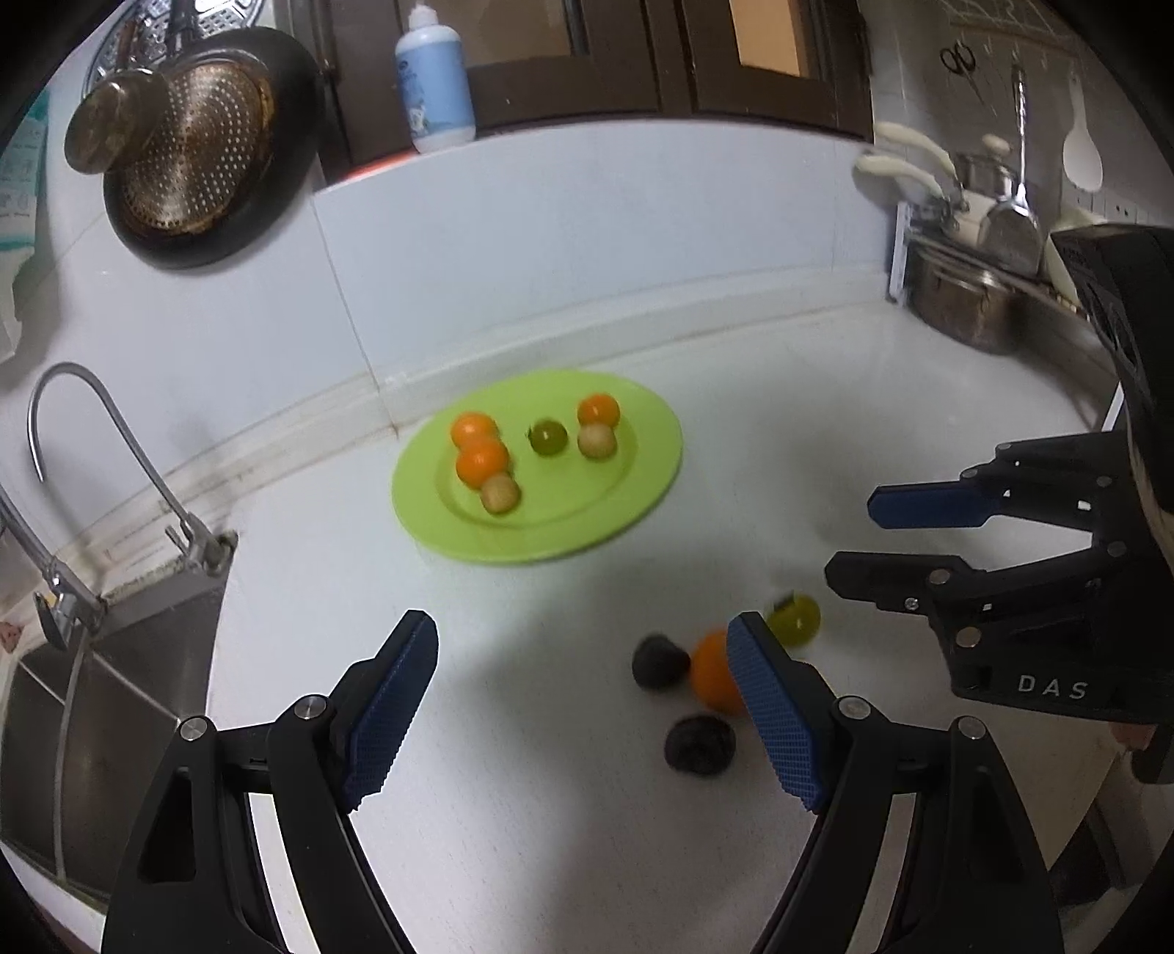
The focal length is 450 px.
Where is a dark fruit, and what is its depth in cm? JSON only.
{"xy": [698, 746], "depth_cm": 15.8}
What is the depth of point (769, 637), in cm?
9.7
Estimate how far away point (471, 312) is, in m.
0.389
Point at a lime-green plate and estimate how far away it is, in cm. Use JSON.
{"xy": [577, 501], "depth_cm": 29.9}
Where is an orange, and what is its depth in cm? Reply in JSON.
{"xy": [483, 459], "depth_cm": 30.0}
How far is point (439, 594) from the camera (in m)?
0.264
